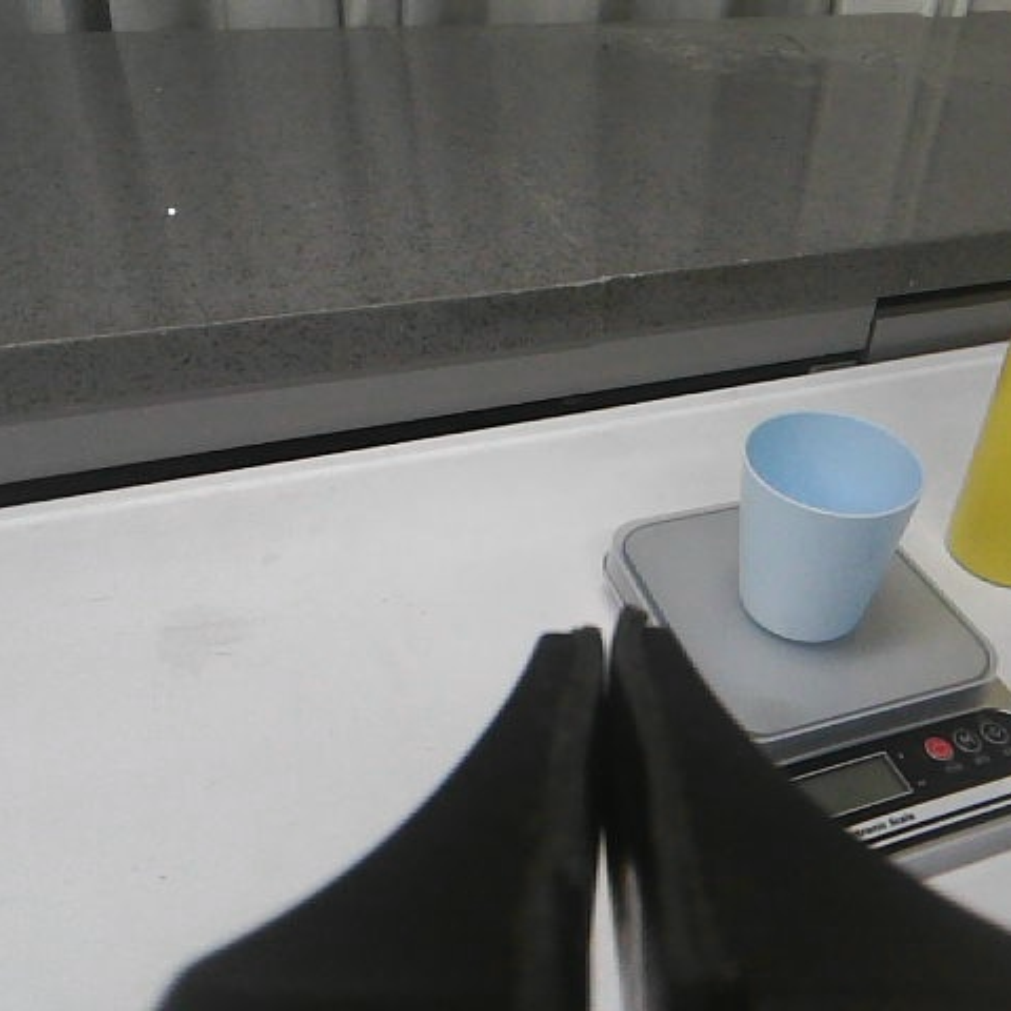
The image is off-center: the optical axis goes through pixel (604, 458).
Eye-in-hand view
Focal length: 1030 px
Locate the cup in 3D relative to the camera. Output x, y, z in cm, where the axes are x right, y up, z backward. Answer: (10.0, -0.9, -45.9)
